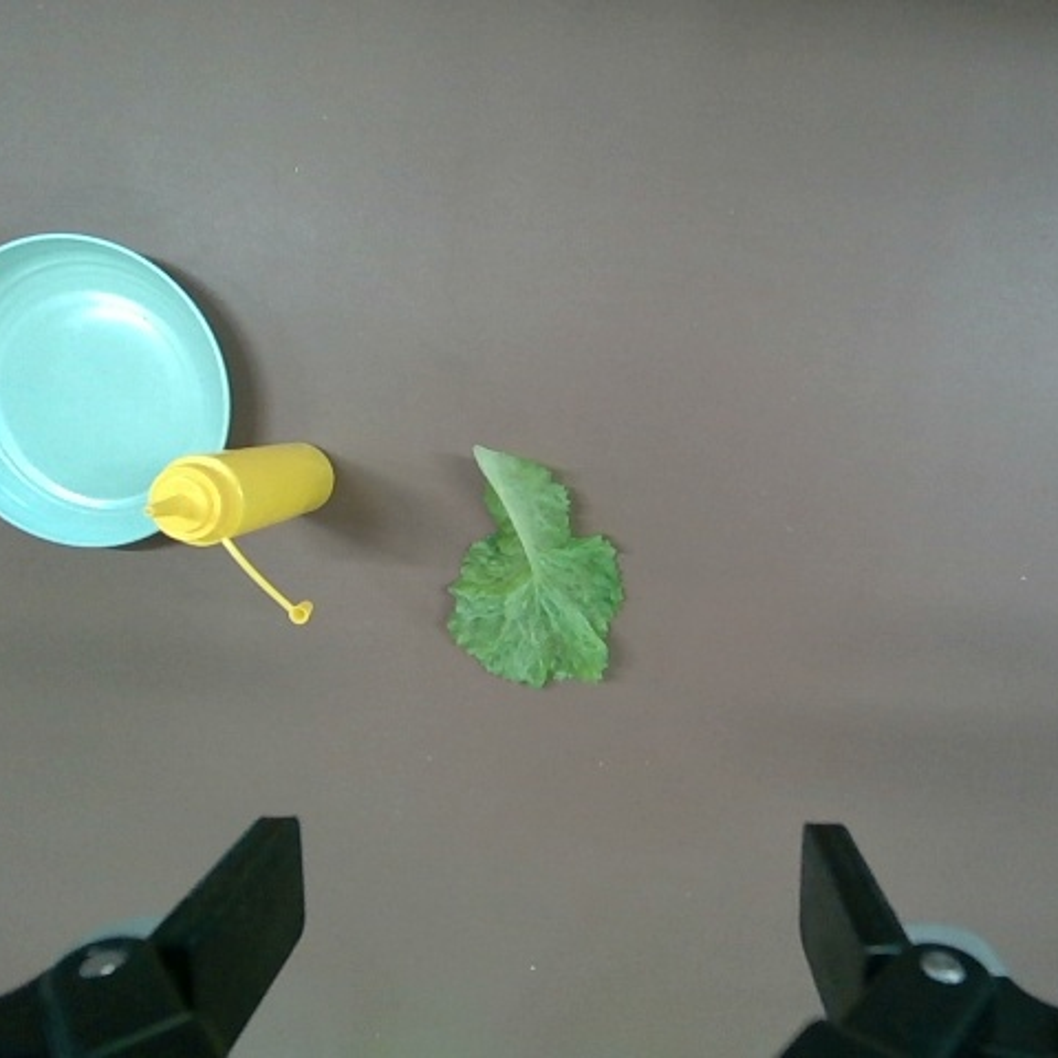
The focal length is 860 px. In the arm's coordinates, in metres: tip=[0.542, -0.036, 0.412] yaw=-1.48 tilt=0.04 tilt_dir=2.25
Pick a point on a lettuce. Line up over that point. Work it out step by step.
Lettuce: at (538, 580)
Spot straight below the gripper: (615, 535)
Gap right in the picture ≈ -0.050 m
Gap up in the picture ≈ -0.026 m
Picture right, in the arm's axes = (cos(yaw), sin(yaw)) = (cos(-1.48), sin(-1.48)) = (0.091, -0.996)
Picture up, in the arm's axes = (-sin(yaw), cos(yaw)) = (0.996, 0.091)
Move = gap right × picture right + gap up × picture up = -0.050 × (0.091, -0.996) + (-0.026) × (0.996, 0.091) = (-0.030, 0.047) m
New position = tip + move = (0.542, -0.036) + (-0.030, 0.047) = (0.512, 0.011) m
Length of the move = √((-0.030)² + 0.047²) = 0.056 m
Lined up before moving (within 0.02 m)? 0.056 ≥ 0.02, so no
